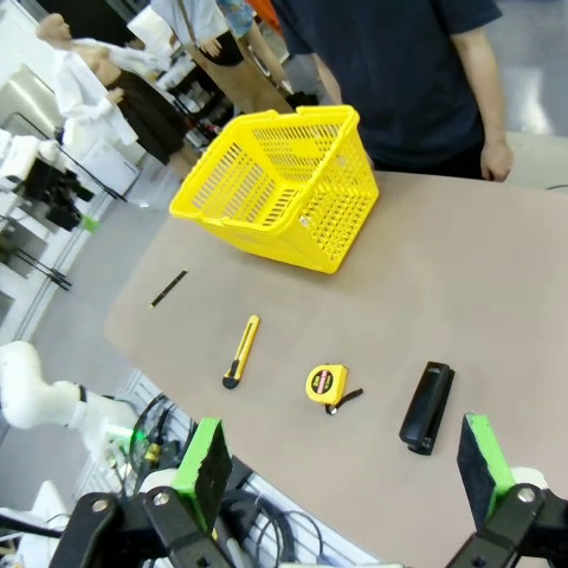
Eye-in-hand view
Q1. To correct an aim that landed on the round yellow tape measure when the black stapler was the target, which way in the image should it move, left or right?
A: right
B: left
A1. A

Q2. Which way should the black stapler slide to reach the nearer side edge of the photo, left or right?
A: right
B: left
A2. A

